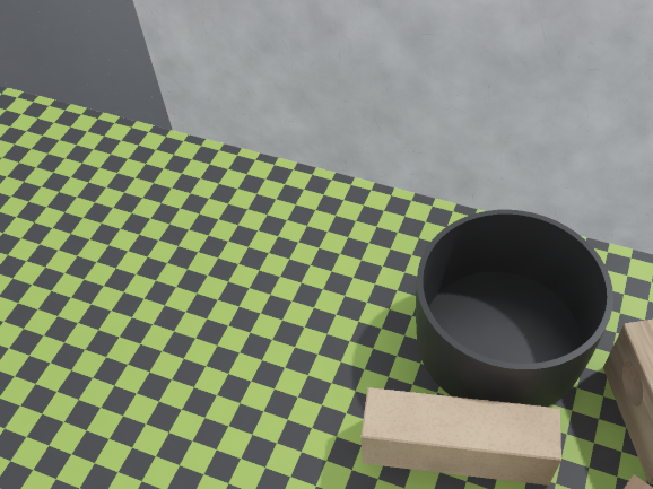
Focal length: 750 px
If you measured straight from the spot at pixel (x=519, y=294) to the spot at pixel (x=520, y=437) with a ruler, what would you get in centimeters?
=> 11.2
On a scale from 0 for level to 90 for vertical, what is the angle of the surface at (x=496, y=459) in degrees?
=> 90
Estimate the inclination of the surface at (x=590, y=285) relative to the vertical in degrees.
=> 1
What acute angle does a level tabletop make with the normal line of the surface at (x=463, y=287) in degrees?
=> 90
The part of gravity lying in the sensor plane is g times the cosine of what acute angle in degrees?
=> 52
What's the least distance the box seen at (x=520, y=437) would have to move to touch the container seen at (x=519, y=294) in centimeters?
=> 0.8
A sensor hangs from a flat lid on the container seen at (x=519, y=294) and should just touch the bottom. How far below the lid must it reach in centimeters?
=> 5.3
